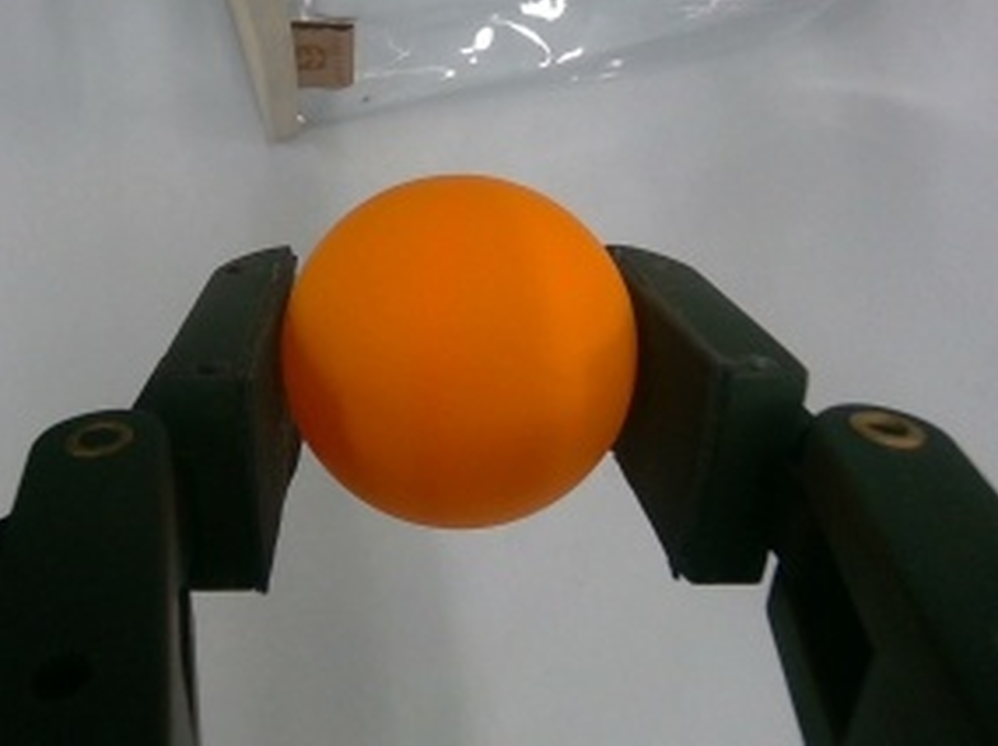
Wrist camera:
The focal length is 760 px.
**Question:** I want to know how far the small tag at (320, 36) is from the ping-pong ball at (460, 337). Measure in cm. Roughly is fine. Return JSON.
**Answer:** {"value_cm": 15}

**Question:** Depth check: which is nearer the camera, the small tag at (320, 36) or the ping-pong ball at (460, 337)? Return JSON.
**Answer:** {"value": "ping-pong ball"}

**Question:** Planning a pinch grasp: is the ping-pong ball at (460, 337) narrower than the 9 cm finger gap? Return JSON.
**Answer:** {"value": true}

